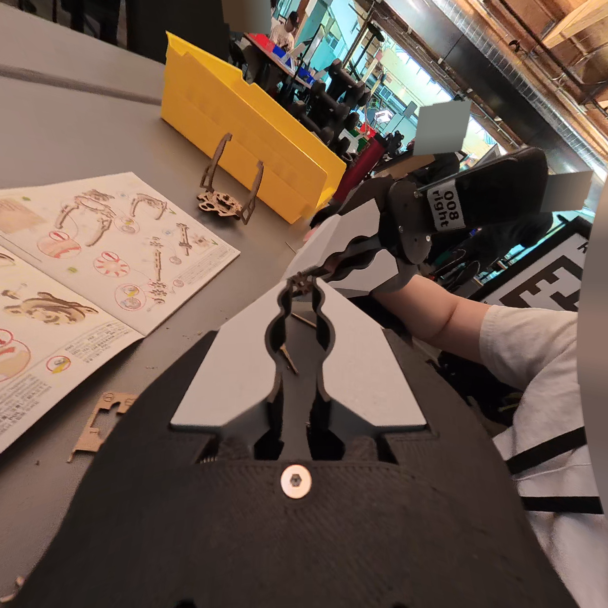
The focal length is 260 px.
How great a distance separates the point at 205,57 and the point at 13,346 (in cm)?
50.5

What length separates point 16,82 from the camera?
261 millimetres

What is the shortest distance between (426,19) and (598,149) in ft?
12.208

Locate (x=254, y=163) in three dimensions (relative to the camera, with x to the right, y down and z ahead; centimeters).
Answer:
(-7.8, -21.9, 39.7)

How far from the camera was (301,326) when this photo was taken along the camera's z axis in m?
0.283

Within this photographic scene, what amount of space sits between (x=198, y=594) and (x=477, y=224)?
0.243 metres

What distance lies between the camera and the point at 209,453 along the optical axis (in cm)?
6.1

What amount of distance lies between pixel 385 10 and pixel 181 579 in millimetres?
7371

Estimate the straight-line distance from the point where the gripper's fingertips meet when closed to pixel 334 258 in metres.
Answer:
0.069

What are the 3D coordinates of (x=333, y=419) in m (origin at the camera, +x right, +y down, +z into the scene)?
(0.008, 0.032, 0.071)

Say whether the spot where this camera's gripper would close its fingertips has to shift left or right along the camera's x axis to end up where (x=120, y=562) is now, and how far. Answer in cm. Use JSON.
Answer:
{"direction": "left", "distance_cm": 2.9}

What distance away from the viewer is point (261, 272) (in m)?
0.304

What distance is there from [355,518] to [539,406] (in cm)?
37.4

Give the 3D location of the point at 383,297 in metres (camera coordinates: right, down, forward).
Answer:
(0.122, -0.010, 0.394)

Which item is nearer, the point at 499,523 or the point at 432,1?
the point at 499,523

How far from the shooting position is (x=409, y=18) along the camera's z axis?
14.797 ft

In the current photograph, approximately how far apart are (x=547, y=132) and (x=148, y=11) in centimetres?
674.2

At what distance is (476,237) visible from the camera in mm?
2990

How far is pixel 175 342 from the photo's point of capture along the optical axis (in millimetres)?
188

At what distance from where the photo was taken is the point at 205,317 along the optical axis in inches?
8.55

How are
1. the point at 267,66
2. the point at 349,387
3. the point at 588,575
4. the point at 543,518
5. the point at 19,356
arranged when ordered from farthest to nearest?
the point at 267,66, the point at 543,518, the point at 588,575, the point at 19,356, the point at 349,387

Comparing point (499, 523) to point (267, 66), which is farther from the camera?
point (267, 66)

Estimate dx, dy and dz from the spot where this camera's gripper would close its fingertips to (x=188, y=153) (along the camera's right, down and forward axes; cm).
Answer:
(-17.3, -21.2, 22.9)

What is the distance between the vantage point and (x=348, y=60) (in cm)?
498.4

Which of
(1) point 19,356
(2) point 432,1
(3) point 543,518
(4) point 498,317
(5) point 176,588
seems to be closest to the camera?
(5) point 176,588

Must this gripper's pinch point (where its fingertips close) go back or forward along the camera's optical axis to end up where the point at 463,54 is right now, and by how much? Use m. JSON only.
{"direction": "forward", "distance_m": 4.345}

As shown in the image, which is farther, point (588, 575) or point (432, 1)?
point (432, 1)
